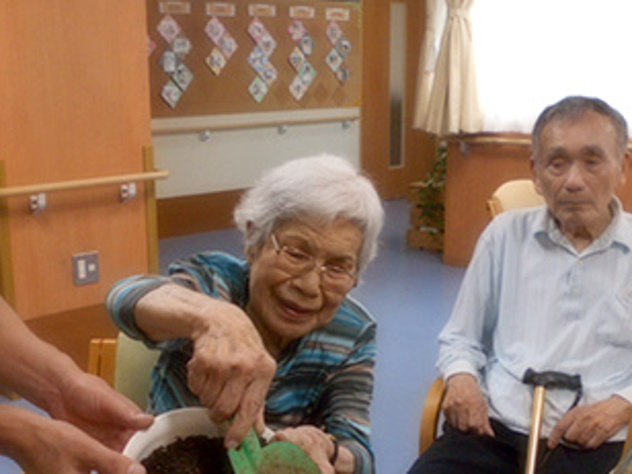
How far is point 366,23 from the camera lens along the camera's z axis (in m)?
8.56

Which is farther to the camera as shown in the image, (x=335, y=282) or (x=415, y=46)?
(x=415, y=46)

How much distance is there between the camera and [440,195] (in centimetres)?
660

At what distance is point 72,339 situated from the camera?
12.6 ft

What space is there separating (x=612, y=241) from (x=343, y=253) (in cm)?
96

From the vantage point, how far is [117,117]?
3875mm

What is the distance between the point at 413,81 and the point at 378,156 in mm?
874

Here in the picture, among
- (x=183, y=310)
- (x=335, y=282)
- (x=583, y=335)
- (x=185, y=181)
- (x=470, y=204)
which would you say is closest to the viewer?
(x=183, y=310)

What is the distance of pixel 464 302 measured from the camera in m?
2.29

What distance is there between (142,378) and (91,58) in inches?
95.9

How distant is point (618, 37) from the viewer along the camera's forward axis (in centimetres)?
512

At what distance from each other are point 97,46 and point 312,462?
303cm

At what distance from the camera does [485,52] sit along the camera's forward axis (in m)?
5.67

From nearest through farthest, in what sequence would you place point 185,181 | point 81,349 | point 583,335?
point 583,335
point 81,349
point 185,181

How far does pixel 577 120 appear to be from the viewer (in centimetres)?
231

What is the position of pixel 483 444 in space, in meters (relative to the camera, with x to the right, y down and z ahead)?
(0.38, 0.47, 2.03)

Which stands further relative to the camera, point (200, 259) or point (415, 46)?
point (415, 46)

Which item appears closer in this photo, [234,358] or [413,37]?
[234,358]

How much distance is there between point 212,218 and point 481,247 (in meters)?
5.28

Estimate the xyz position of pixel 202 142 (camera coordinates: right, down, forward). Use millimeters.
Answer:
(-903, -743, 7188)

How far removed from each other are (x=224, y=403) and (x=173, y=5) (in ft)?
20.2

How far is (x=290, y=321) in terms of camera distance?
1485 millimetres

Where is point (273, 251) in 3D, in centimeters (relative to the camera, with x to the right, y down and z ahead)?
(-7, 2, 149)
